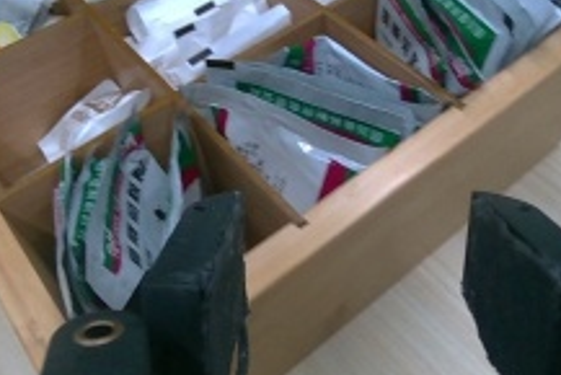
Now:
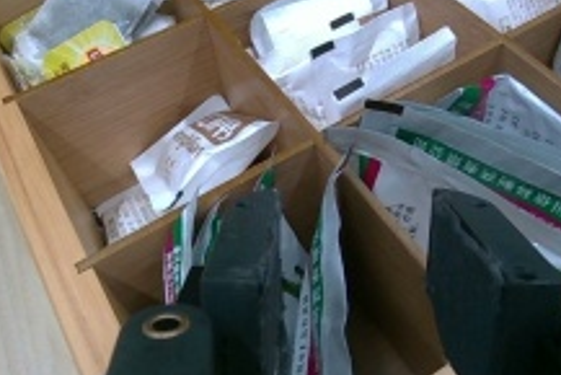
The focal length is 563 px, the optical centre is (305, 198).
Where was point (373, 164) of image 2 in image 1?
[222, 112]
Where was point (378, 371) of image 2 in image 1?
hidden
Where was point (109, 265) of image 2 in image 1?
[11, 204]
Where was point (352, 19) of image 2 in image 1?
[214, 6]
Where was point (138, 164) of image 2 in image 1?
[44, 143]
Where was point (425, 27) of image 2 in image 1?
[273, 8]
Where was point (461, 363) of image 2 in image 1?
on the gripper
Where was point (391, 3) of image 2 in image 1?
out of view
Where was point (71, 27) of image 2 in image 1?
out of view
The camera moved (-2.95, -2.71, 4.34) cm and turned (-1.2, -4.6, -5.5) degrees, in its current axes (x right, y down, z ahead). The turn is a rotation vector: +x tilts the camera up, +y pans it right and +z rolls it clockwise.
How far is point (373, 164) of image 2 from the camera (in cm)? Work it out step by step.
Same point in image 1: (222, 112)
Lens distortion: small
Without the rotation = (222, 112) rotated by (1.2, 4.6, 5.5) degrees = (277, 95)
Disparity in x = 277 − 373 = -96 px
Pixels from centre = 277 − 305 = -28 px
Depth = (focal length × move right − pixels from centre × move ahead) ÷ disparity = (563 × (-2.95) − (-28) × 4.34) ÷ (-96) = (-1660.85 − (-121.52)) ÷ (-96) = -1539.33 ÷ (-96) = 16.0 cm
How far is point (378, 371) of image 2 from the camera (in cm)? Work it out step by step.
Same point in image 1: hidden, so can't triangulate
Estimated depth ≈ 18.5 cm
